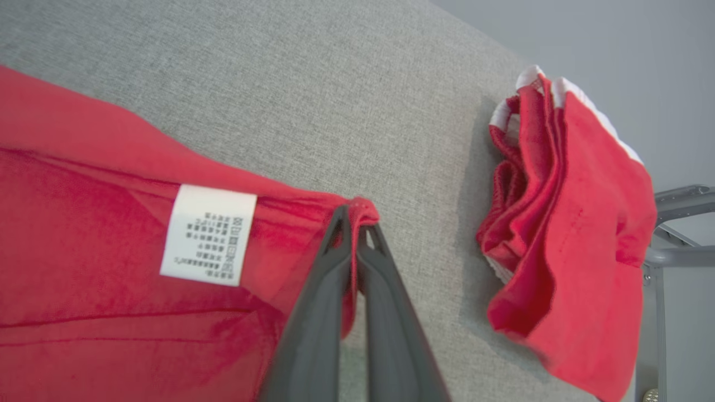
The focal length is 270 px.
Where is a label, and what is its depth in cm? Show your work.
Location: (209, 234)
Endpoints: (168, 227), (247, 242)
Size in the image = sqrt((247 - 168)**2 + (242 - 227)**2) = 80 px
Actual size ~ 2.5 cm
Depth = focal length * actual size / size in the image = 270 * 2.5 / 80 = 8.4 cm
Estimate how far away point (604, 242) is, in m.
0.130
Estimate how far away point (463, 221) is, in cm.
17.2
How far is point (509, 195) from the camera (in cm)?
16.6
